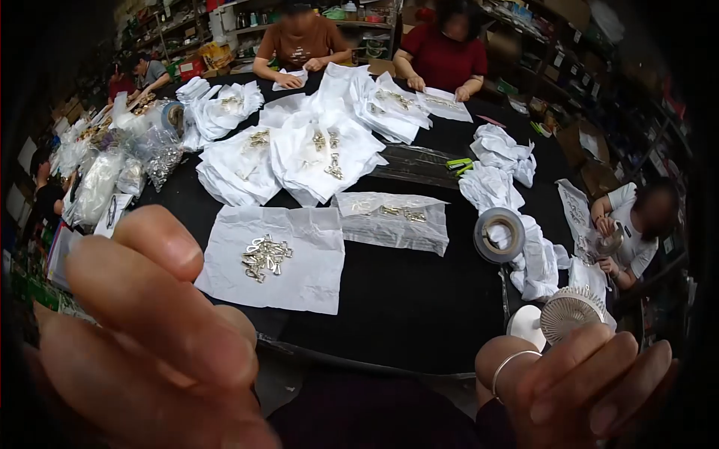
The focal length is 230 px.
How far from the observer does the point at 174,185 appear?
24.99 inches

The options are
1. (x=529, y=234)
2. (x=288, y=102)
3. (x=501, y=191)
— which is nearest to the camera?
(x=529, y=234)

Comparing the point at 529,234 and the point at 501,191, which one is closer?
the point at 529,234

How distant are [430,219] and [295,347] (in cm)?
43.0

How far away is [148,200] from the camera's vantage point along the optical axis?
0.578m

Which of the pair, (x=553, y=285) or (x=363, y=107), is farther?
(x=363, y=107)

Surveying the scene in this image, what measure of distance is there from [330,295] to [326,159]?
0.358 metres

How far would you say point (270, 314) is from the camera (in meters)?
0.412

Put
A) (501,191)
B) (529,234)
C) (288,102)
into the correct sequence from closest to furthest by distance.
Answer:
(529,234) → (501,191) → (288,102)

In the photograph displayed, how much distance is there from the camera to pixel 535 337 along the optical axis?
1.195 ft

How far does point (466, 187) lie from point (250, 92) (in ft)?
2.958

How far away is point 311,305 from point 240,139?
0.493m

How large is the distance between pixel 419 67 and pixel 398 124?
0.534 meters

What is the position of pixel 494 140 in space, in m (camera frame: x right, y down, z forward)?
(0.502, -0.292, 0.664)

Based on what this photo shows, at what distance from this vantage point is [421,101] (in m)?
0.871

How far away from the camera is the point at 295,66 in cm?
105.9

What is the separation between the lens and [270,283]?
448 millimetres

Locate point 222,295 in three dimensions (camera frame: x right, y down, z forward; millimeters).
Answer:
(-285, 158, 424)

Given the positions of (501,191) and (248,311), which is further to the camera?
(501,191)

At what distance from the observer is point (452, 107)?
0.868 m

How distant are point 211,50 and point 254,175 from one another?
257.8cm

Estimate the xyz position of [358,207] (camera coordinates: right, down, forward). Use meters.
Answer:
(0.014, -0.038, 0.560)

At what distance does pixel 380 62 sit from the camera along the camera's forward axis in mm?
1859
